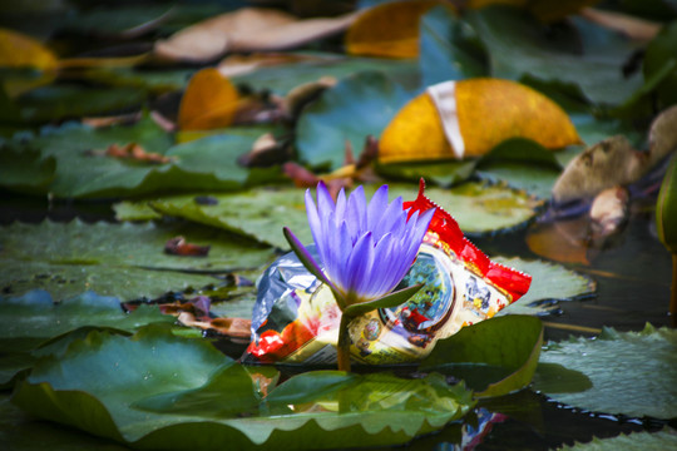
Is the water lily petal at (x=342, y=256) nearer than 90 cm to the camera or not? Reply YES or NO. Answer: YES.
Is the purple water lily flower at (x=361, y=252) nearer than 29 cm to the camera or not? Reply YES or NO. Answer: NO.
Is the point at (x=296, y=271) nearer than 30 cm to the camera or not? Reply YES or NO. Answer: NO.
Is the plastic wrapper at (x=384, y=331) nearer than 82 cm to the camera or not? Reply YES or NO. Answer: YES.
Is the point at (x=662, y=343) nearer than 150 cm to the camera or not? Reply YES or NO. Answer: YES.
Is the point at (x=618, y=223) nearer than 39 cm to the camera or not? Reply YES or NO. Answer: NO.
